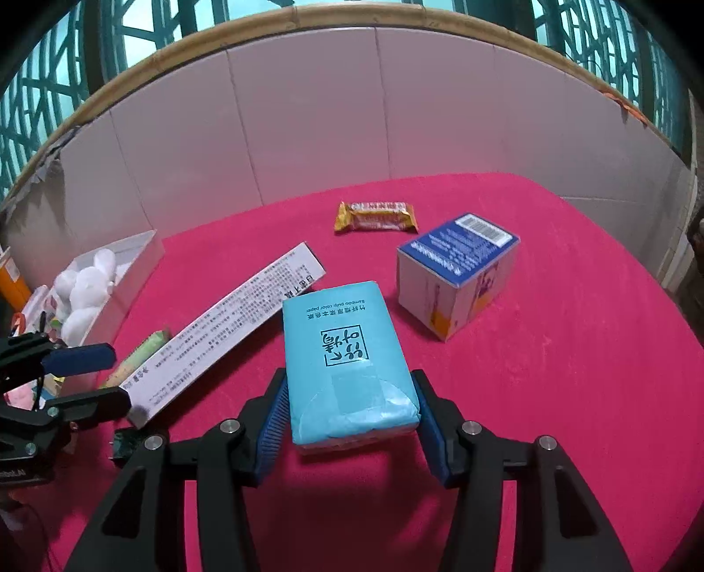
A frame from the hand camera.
In camera coordinates, the yellow snack bar @ 375,214 has a depth of 0.265 m.
Between the blue-topped carton @ 458,273 and the spot at pixel 314,359, the greater distance from the camera belongs to the blue-topped carton @ 458,273.
The distance between the lens and the spot at pixel 180,268 is 0.285 m.
